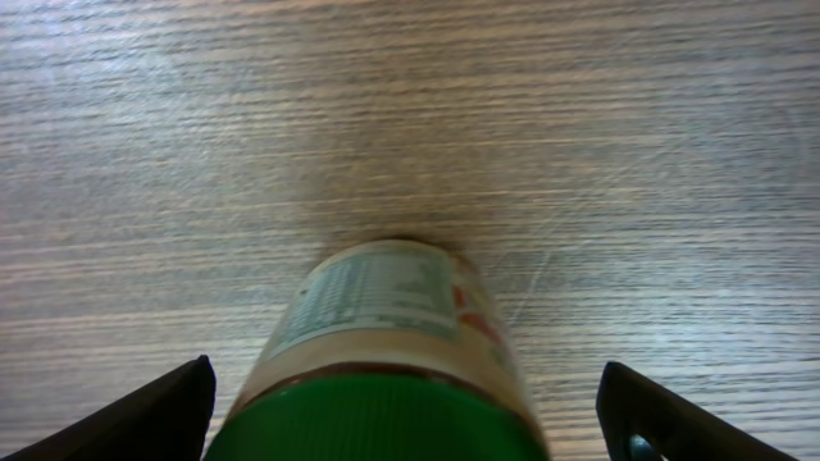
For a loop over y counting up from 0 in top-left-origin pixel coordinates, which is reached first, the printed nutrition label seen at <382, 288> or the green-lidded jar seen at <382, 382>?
the printed nutrition label
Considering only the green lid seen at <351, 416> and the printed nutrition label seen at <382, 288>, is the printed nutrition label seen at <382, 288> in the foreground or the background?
the background
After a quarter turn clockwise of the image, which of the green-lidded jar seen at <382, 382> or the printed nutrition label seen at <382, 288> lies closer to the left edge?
the green-lidded jar
